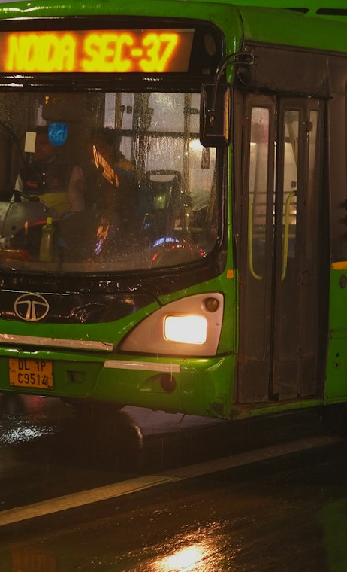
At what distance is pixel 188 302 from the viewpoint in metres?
8.59

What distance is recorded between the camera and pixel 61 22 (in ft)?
29.6

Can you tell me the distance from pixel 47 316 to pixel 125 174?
101cm

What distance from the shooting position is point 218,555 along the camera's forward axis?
7.11m

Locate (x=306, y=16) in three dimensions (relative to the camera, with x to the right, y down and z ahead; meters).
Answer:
(0.94, -1.90, 9.83)

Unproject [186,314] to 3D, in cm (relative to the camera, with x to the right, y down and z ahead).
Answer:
(8, 17, 858)

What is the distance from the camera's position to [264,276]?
9178 mm

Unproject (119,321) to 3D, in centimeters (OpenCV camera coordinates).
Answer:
(-33, 22, 860)

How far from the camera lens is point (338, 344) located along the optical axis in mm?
9900

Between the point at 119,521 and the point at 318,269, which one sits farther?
the point at 318,269

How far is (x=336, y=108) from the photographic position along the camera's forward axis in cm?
993

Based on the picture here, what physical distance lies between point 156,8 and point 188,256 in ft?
5.32

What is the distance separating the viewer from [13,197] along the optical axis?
9.05 metres

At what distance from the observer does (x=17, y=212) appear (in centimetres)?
904

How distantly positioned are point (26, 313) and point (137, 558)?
2.28 metres

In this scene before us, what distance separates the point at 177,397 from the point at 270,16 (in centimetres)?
264

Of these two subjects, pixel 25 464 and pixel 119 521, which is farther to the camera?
pixel 25 464

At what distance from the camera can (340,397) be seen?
9.98 metres

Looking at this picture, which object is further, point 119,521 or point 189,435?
point 189,435

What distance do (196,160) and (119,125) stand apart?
0.55 meters

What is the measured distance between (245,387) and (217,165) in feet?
4.65
